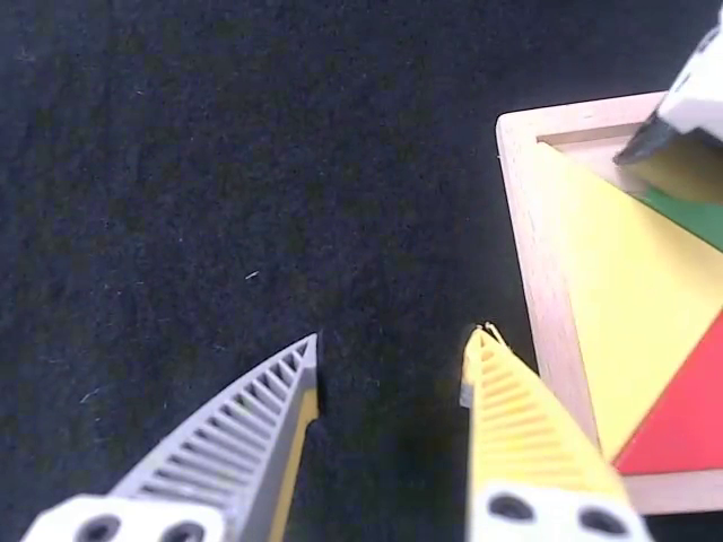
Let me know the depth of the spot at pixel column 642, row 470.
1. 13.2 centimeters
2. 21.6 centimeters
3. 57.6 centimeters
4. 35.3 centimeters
1
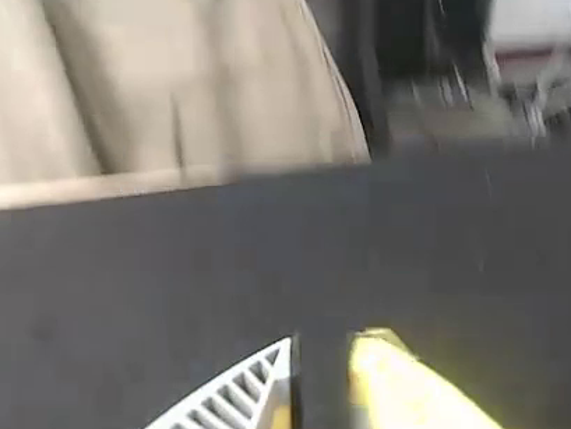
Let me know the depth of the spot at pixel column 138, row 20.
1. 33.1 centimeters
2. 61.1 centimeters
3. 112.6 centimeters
2
